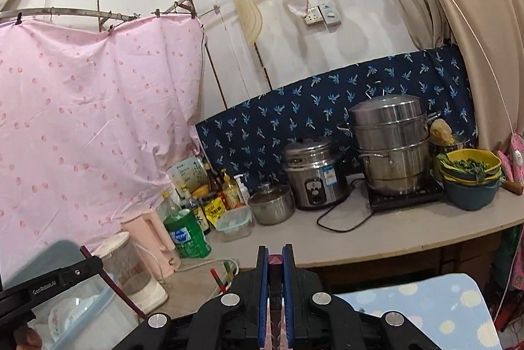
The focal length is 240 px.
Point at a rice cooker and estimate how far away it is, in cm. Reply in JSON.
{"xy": [313, 165], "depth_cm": 88.0}
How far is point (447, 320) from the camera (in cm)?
33.2
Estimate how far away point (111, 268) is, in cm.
54.5
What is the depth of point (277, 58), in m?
1.095
